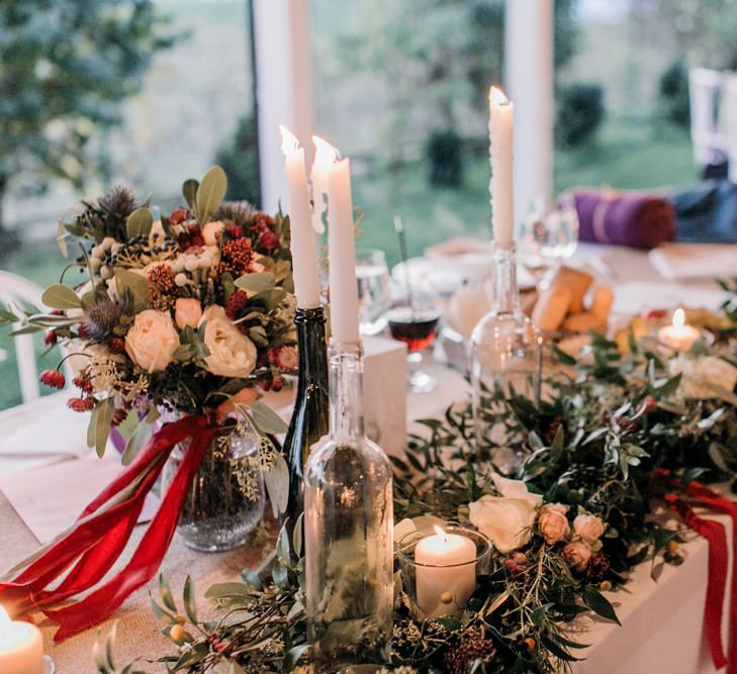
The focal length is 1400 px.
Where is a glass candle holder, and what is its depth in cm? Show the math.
Position in the image: (442, 567)
Opposite edges: (412, 600), (476, 531)
Span in pixels = √((476 − 412)² + (600 − 531)²) = 94 px
Physical span ≈ 9.0 cm
Distance from the camera = focal length × physical span / span in pixels = 1400 × 9.0 / 94 = 134.0 cm
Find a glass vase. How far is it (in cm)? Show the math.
Position in the image: (502, 367)
Opposite edges: (498, 470), (509, 244)
Span in pixels = √((509 − 498)² + (470 − 244)²) = 226 px
Physical span ≈ 27.3 cm
Distance from the camera = focal length × physical span / span in pixels = 1400 × 27.3 / 226 = 169.1 cm
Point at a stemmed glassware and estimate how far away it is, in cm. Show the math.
Position in the image: (415, 322)
Opposite edges: (396, 215), (423, 391)
Span in pixels = √((423 − 396)² + (391 − 215)²) = 178 px
Physical span ≈ 25.7 cm
Distance from the camera = focal length × physical span / span in pixels = 1400 × 25.7 / 178 = 202.1 cm
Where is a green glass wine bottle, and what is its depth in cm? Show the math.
Position in the image: (307, 403)
Opposite edges: (291, 526), (319, 306)
Span in pixels = √((319 − 291)² + (526 − 306)²) = 222 px
Physical span ≈ 23.2 cm
Distance from the camera = focal length × physical span / span in pixels = 1400 × 23.2 / 222 = 146.3 cm
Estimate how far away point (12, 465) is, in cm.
182.6
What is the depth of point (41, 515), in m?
1.655
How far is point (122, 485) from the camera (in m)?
1.528
